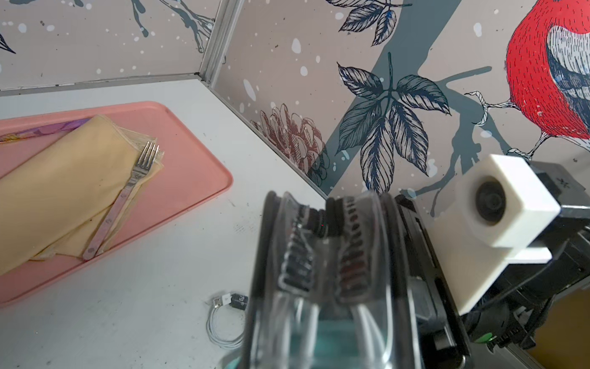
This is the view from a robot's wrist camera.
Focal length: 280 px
* **additional distance pixel (193, 271) beyond pixel (198, 366):** 74 mm.
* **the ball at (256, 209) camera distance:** Not visible.
* **pink tray pixel:** (203, 174)
